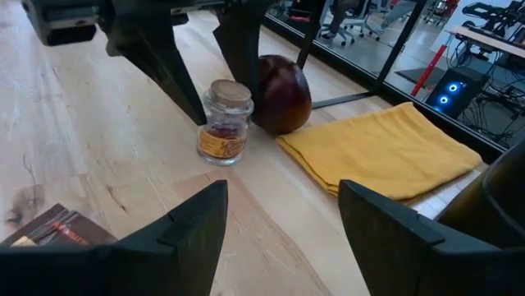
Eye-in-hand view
Locate the yellow cloth located at (383, 149) first; is the small cork-lidded jar on its left or right side in the image? Left
In camera terms, the target is the yellow cloth located at (383, 149): what left/right, up/down and forward/back move should the red ball located at (283, 102) make to get there? Right by 4.5 inches, then down by 1.6 inches, then forward by 2.2 inches
Does the red ball measure less than 1.2 inches in width? No
